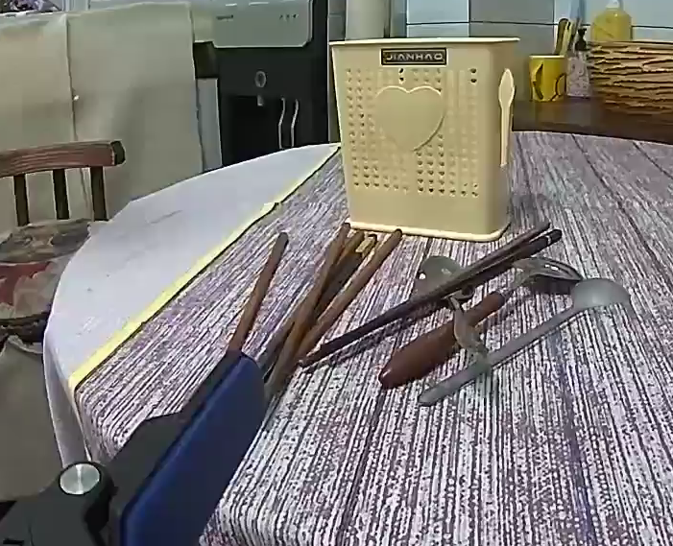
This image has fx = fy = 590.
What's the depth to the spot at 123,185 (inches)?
46 inches
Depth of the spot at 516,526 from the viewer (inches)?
7 inches
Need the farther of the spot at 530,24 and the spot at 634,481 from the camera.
The spot at 530,24
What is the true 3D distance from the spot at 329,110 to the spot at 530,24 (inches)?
22 inches
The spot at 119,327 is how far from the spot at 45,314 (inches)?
16 inches
